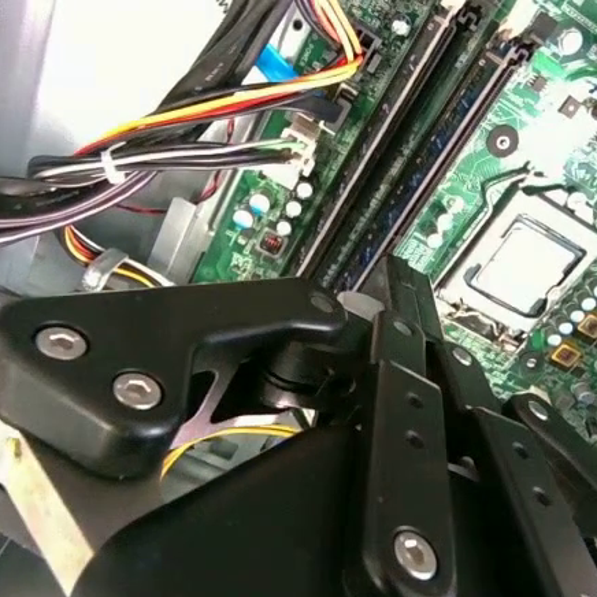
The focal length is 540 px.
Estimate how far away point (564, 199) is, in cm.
21.4
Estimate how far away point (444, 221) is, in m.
0.22
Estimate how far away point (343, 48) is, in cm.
16.1
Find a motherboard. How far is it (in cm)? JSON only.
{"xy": [575, 160], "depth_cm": 20.8}
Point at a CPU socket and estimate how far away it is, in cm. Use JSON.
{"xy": [518, 263], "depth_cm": 22.6}
